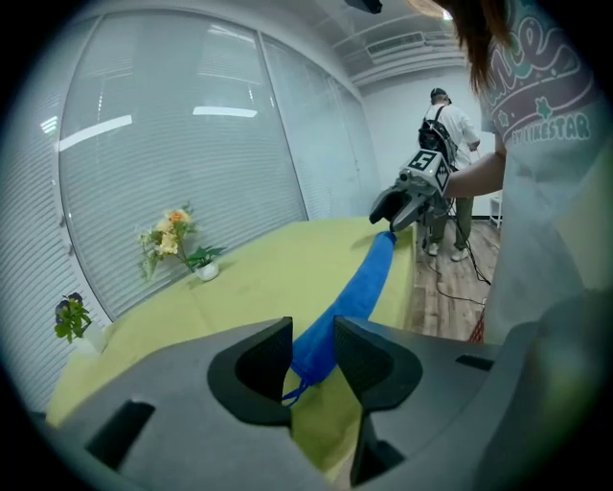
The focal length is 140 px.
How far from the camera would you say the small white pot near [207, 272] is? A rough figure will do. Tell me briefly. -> Estimated at 333 millimetres.
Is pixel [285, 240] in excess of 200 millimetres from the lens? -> Yes
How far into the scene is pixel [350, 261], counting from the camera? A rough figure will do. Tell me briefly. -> Estimated at 282 millimetres.
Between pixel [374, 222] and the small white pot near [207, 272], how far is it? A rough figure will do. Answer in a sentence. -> It comes to 434 millimetres.
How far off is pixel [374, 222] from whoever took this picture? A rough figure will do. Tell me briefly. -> Maybe 297 millimetres.
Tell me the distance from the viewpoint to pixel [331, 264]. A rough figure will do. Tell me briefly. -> Approximately 288 millimetres.
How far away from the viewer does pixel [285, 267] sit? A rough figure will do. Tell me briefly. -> 324 millimetres or so.
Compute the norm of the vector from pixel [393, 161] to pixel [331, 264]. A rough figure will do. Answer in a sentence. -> I get 2781 millimetres.
